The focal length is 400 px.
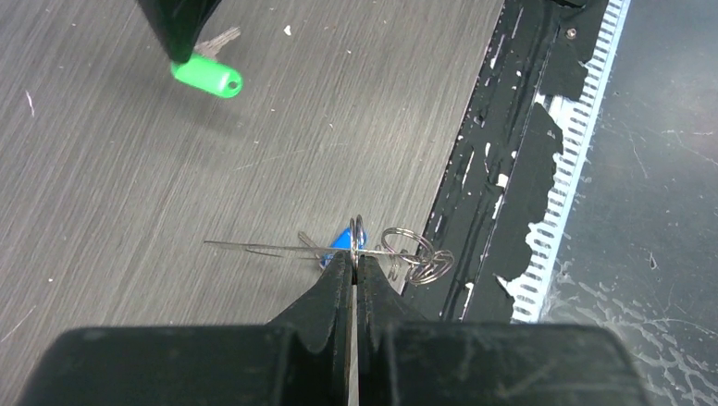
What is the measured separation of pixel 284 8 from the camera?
0.394m

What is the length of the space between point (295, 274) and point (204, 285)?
79 millimetres

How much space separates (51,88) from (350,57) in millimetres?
275

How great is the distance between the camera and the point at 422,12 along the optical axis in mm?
408

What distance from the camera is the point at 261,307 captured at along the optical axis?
1.138ft

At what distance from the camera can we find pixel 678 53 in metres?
0.426

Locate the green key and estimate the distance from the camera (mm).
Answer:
(207,78), 274 mm

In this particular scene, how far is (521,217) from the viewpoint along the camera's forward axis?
1.244 ft

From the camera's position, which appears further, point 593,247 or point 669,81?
point 669,81

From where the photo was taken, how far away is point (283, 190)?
0.365m

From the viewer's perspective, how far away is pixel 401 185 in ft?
1.235

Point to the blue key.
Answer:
(341, 241)

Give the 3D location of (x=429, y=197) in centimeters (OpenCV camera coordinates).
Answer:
(6.7, -0.5, 37.7)

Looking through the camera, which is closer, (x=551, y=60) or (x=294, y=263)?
(x=294, y=263)

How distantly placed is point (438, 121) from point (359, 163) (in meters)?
0.088

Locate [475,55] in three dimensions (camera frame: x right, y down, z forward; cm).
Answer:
(11.7, -14.8, 40.5)

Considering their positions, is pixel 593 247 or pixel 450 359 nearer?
pixel 450 359

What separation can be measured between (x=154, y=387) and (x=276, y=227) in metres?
0.333

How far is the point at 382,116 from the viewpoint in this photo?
1.266 feet
